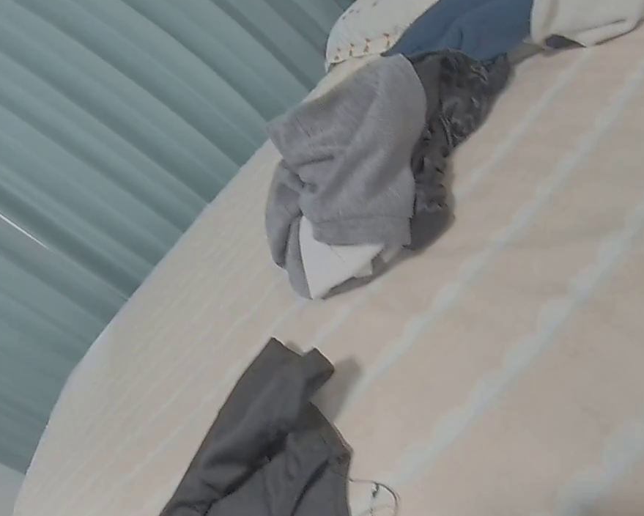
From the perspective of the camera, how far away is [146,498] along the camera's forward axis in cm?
33.9

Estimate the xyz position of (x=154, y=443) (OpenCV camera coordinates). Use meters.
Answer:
(-0.210, 0.233, 0.412)

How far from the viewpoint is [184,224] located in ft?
5.102

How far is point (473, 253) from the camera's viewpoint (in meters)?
0.283

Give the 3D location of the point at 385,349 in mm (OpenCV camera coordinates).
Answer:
(48, 65, 275)

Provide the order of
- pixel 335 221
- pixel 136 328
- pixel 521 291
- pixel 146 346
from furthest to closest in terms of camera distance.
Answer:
pixel 136 328 → pixel 146 346 → pixel 335 221 → pixel 521 291

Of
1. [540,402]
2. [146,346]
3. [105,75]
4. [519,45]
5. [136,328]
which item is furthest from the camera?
[105,75]

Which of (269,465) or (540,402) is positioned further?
(269,465)

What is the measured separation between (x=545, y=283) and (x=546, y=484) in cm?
11.9

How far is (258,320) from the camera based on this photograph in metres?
0.440

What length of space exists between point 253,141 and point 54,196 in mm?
846

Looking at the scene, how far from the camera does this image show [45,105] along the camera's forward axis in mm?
1214

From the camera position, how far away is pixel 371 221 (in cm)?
30.5

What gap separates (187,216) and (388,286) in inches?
54.32

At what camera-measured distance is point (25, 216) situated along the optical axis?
1320 mm

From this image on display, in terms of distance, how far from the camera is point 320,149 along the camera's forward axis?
354mm

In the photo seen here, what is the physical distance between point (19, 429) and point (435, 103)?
2.544 metres

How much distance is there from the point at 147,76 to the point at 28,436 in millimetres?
2103

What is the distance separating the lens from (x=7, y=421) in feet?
5.236

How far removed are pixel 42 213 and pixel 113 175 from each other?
14.21 inches

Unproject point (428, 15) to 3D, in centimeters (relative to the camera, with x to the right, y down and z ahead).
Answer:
(13.2, -28.5, 42.6)

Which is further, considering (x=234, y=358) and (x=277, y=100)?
(x=277, y=100)

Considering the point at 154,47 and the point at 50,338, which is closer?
the point at 154,47
